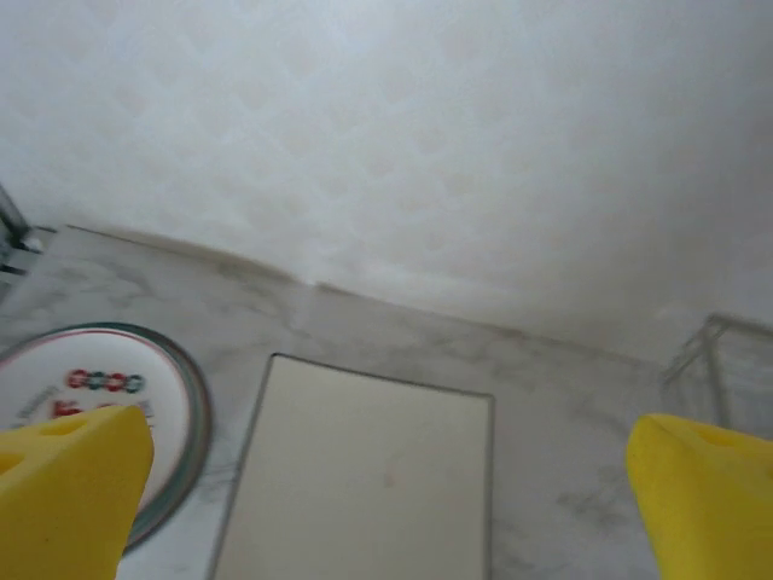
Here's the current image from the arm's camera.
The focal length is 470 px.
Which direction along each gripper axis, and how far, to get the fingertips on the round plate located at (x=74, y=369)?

Left 266 mm, down 180 mm, forward 235 mm

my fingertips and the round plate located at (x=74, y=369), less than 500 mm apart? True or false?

True

